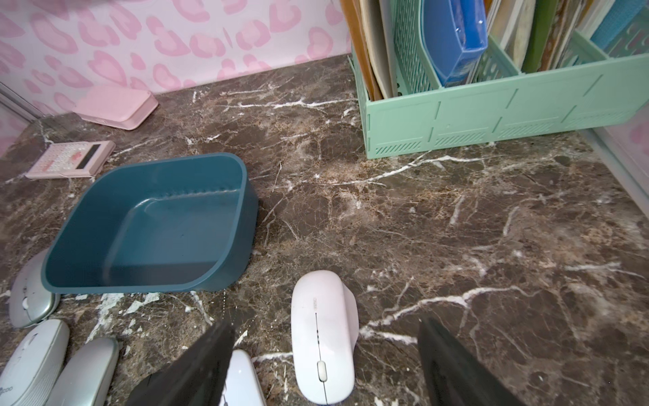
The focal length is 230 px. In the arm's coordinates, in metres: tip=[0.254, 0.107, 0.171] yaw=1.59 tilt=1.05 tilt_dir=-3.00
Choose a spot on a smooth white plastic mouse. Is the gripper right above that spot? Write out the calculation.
Smooth white plastic mouse: pixel (323, 302)
Spot straight below the gripper: (352, 350)
Offset right in the picture ≈ -0.025 m
Offset up in the picture ≈ 0.037 m
Picture right, in the arm's axes = (cos(yaw), sin(yaw)) = (cos(1.59), sin(1.59)) = (-0.019, 1.000)
Picture up, in the arm's axes = (-sin(yaw), cos(yaw)) = (-1.000, -0.019)
Move = offset right × picture right + offset up × picture up = -0.025 × (-0.019, 1.000) + 0.037 × (-1.000, -0.019) = (-0.037, -0.026) m
New position = tip + move = (0.254, 0.107) + (-0.037, -0.026) = (0.217, 0.081) m
Distance to move = √((-0.037)² + (-0.026)²) = 0.045 m
Lined up (within 0.02 m)? 0.045 ≥ 0.02, so no
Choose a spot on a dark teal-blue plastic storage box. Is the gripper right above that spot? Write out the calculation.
Dark teal-blue plastic storage box: pixel (159, 229)
Spot straight below the gripper: (352, 350)
Offset right in the picture ≈ -0.283 m
Offset up in the picture ≈ 0.144 m
Picture right, in the arm's axes = (cos(yaw), sin(yaw)) = (cos(1.59), sin(1.59)) = (-0.019, 1.000)
Picture up, in the arm's axes = (-sin(yaw), cos(yaw)) = (-1.000, -0.019)
Move = offset right × picture right + offset up × picture up = -0.283 × (-0.019, 1.000) + 0.144 × (-1.000, -0.019) = (-0.139, -0.286) m
New position = tip + move = (0.254, 0.107) + (-0.139, -0.286) = (0.115, -0.179) m
Distance to move = √((-0.139)² + (-0.286)²) = 0.318 m
Lined up (within 0.02 m)? 0.318 ≥ 0.02, so no
